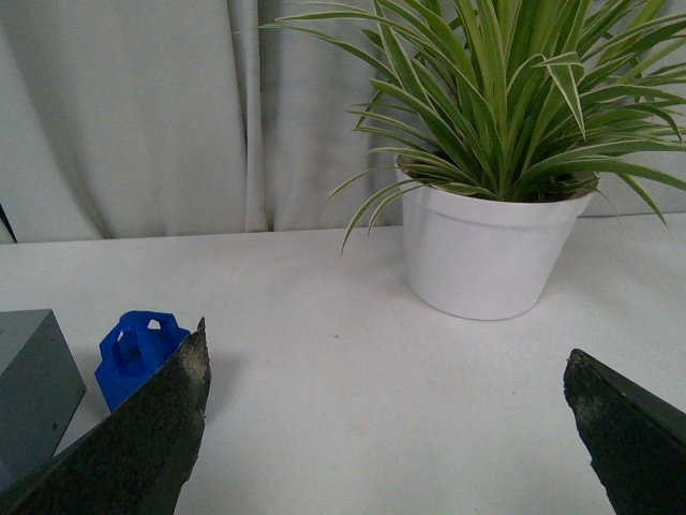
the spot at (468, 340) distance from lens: 391 mm
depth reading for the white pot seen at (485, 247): 358 mm
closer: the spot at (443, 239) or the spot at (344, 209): the spot at (443, 239)
